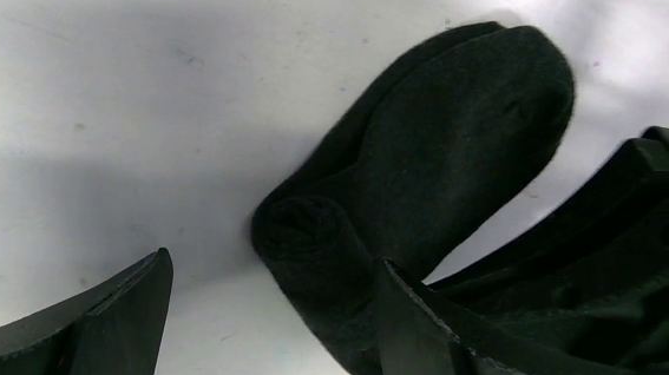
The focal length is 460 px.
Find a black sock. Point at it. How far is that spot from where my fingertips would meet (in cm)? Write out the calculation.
Where the fingertips would meet: pixel (271, 265), depth ≈ 14.9 cm
Black sock: pixel (463, 119), depth ≈ 18.4 cm
Forward = object depth - fingertip depth = 18.4 - 14.9 = 3.5 cm
Right of the fingertips ≈ 7.5 cm
Down from the fingertips ≈ -5.4 cm
Total distance = sqrt(forward^2 + right^2 + down^2) = sqrt(3.5^2 + 7.5^2 + (-5.4)^2) = 9.9 cm
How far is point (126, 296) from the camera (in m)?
0.11
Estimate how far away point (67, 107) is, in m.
0.12
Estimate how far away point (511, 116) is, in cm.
19.6
